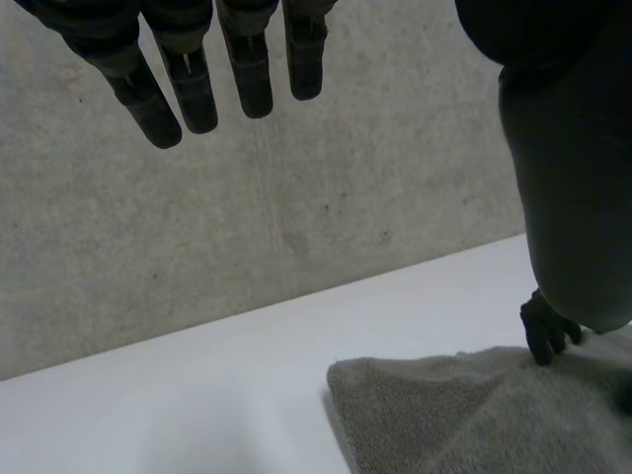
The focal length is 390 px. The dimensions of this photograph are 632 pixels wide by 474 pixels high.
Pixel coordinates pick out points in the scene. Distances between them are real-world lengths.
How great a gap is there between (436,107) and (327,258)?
0.361 meters

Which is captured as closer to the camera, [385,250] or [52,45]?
[52,45]

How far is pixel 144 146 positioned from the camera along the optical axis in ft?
1.904

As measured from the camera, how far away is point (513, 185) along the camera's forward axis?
849 millimetres

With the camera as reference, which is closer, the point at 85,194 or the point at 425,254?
the point at 85,194

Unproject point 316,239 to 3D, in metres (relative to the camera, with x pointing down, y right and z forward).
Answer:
(-0.001, -0.001, 0.705)

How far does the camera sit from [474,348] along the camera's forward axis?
48.3 cm

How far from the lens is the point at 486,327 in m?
0.526

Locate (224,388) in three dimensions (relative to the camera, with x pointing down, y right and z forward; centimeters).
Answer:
(18.7, -11.6, 48.8)

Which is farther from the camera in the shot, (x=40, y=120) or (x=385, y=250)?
(x=385, y=250)

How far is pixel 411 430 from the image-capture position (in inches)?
14.10

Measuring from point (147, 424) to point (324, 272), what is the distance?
15.01 inches

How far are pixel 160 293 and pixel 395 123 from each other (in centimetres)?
51.0

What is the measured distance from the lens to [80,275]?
579 millimetres

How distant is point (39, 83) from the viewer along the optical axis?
521 mm

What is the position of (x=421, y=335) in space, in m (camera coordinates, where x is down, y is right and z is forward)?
(0.131, 0.144, 0.534)

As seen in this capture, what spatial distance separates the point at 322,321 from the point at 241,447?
0.246m

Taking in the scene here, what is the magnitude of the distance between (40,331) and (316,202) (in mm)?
474

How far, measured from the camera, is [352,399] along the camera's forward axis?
1.340 ft

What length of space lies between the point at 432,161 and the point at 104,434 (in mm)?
684

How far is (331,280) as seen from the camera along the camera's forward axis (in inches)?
28.74
